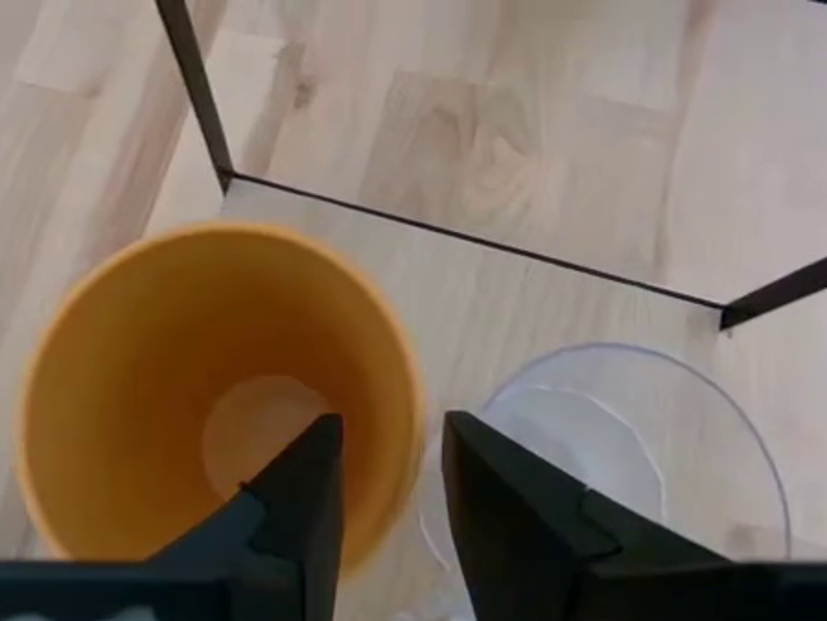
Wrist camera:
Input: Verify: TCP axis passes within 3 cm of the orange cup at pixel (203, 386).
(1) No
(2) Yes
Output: (1)
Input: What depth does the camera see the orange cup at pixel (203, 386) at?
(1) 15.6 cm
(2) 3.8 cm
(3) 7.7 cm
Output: (1)
